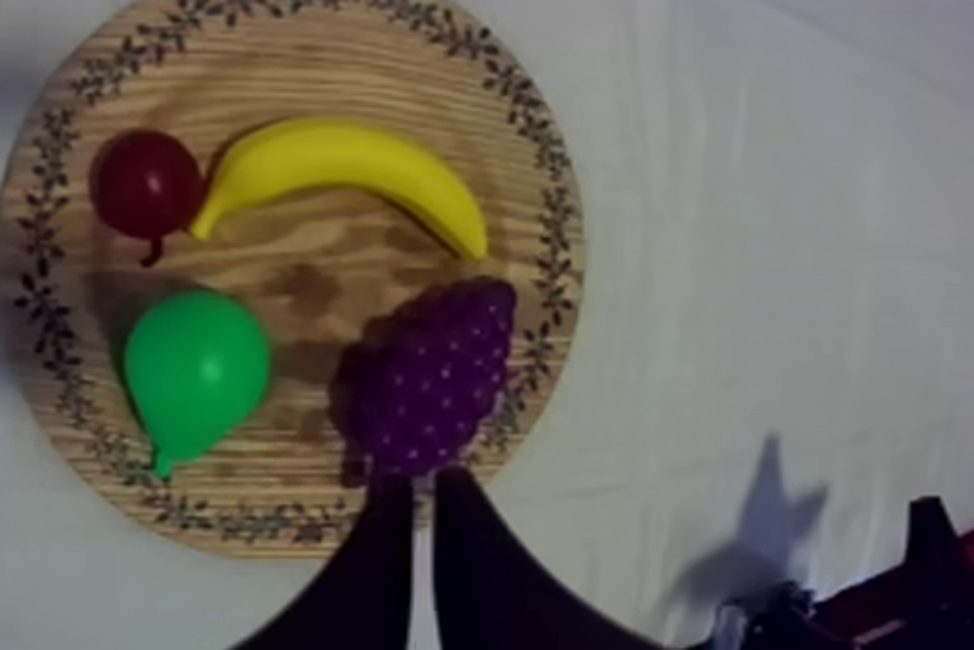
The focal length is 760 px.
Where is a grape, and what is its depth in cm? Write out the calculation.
Pixel: (434, 378)
Edges: (398, 309), (470, 440)
Apparent span = √((470 − 398)² + (440 − 309)²) = 149 px
Physical span ≈ 8.4 cm
Distance from the camera = focal length × physical span ÷ apparent span = 760 × 8.4 ÷ 149 = 42.8 cm
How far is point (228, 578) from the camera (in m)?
0.414
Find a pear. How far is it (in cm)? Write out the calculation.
Pixel: (199, 368)
Edges: (175, 296), (222, 438)
Apparent span = √((222 − 175)² + (438 − 296)²) = 150 px
Physical span ≈ 7.4 cm
Distance from the camera = focal length × physical span ÷ apparent span = 760 × 7.4 ÷ 150 = 37.5 cm
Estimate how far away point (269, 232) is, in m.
0.401
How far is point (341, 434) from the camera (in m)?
0.435
